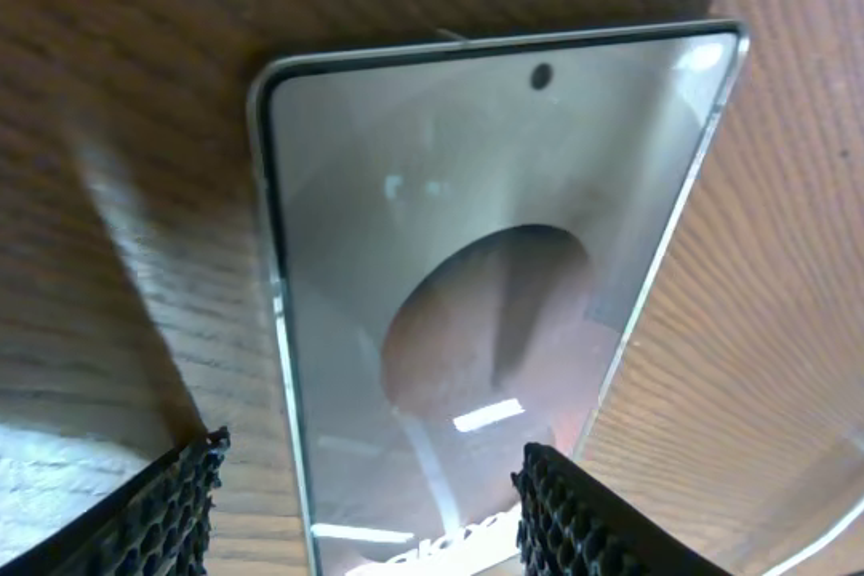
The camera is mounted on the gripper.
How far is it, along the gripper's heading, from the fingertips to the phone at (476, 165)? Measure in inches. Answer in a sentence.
The approach-axis offset between the TCP and the phone at (476, 165) is 0.4 inches.

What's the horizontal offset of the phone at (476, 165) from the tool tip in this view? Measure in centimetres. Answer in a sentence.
Compared with the fingertips, the phone at (476, 165) sits off to the side by 1.7 centimetres to the right.

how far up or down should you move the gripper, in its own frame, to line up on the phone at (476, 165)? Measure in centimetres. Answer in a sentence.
The up/down offset of the phone at (476, 165) from the tool axis, in the gripper's own frame, is 5.4 centimetres up.

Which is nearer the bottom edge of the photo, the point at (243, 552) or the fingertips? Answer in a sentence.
The point at (243, 552) is nearer the bottom of the photo than the fingertips.

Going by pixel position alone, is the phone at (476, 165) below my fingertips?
No.

